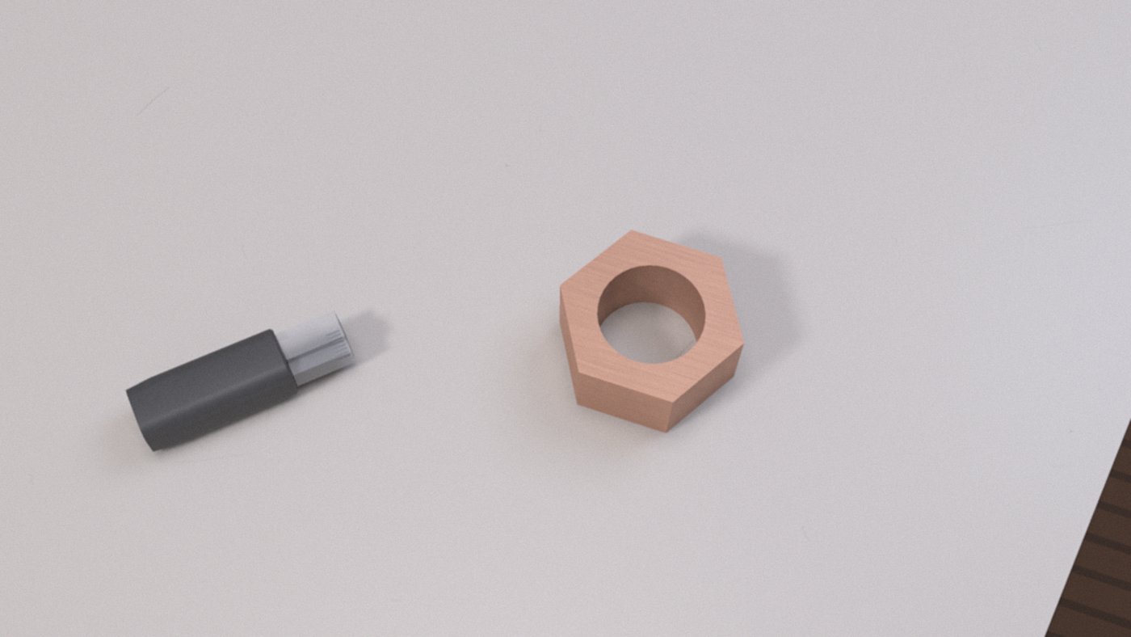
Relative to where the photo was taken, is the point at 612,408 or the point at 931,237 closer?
the point at 612,408

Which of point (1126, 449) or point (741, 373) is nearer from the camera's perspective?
point (741, 373)

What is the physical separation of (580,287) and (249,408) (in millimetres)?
82

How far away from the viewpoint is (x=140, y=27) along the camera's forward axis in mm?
397

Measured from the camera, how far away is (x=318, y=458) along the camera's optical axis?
1.138ft

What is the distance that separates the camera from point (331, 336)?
1.136 ft

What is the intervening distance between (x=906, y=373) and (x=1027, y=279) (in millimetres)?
41

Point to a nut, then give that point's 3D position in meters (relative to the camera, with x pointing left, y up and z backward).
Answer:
(665, 285), at (-0.024, 0.008, -0.355)

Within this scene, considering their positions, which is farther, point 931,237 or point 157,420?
point 931,237

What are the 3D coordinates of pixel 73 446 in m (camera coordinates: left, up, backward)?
(0.115, -0.030, -0.347)

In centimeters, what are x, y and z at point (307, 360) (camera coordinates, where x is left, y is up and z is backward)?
(6.0, -1.0, -34.6)

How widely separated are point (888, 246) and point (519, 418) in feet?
0.338

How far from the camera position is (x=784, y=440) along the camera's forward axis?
1.149ft

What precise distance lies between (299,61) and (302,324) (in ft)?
0.269

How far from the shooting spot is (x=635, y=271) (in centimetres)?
34.8

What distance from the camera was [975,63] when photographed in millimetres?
395

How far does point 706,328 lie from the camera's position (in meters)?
0.340

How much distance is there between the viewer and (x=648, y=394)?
333 millimetres
